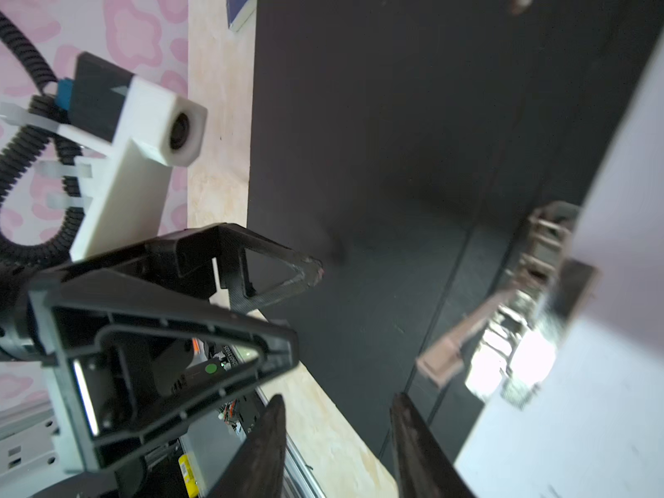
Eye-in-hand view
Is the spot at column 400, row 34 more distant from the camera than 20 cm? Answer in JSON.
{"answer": false}
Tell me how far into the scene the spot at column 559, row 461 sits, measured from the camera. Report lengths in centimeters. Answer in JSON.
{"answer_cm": 12.3}
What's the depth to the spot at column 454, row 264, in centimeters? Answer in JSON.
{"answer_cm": 14.7}
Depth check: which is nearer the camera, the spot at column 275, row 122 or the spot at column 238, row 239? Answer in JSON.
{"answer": "spot at column 238, row 239"}
